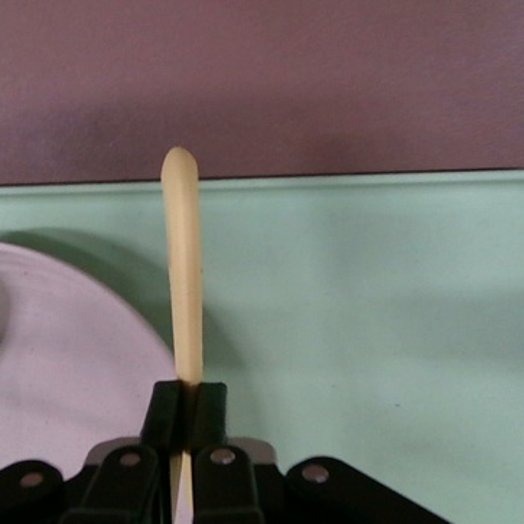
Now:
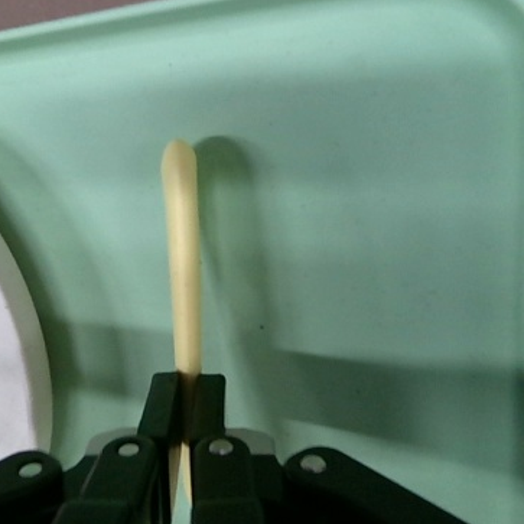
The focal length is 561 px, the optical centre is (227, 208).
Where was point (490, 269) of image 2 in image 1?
out of view
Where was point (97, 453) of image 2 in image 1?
on the gripper
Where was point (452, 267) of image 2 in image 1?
out of view
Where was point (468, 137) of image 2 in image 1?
out of view
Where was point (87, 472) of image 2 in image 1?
on the gripper
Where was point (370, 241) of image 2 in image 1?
[494, 355]
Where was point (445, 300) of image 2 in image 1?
out of view
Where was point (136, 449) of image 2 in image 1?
on the gripper
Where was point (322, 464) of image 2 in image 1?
on the gripper
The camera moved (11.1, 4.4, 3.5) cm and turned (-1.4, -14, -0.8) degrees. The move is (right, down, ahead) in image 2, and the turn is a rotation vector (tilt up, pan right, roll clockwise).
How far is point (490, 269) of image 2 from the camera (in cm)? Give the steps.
Same point in image 1: out of view, so can't triangulate
Depth: about 13.2 cm
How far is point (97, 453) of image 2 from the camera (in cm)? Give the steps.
Same point in image 1: it moves with the camera, so can't triangulate
Depth: about 12.0 cm
